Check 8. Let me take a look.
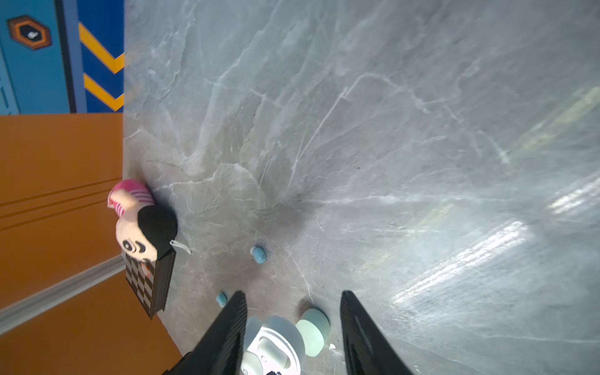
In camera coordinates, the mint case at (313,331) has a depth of 10.2 inches.
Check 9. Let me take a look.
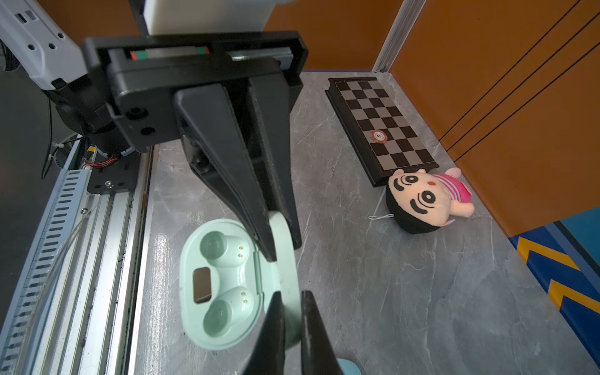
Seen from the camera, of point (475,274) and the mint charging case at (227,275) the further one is point (475,274).
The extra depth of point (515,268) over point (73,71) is 5.7 inches.
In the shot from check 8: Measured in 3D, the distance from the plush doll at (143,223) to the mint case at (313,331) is 13.3 inches.
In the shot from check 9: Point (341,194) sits 17.5 inches from the camera.
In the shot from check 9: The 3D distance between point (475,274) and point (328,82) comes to 22.2 inches.
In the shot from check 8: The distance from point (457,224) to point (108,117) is 25.7 inches.
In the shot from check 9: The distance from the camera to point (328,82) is 25.4 inches.
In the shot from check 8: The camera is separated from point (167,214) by 16.7 inches.
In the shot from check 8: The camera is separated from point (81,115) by 17.3 inches.
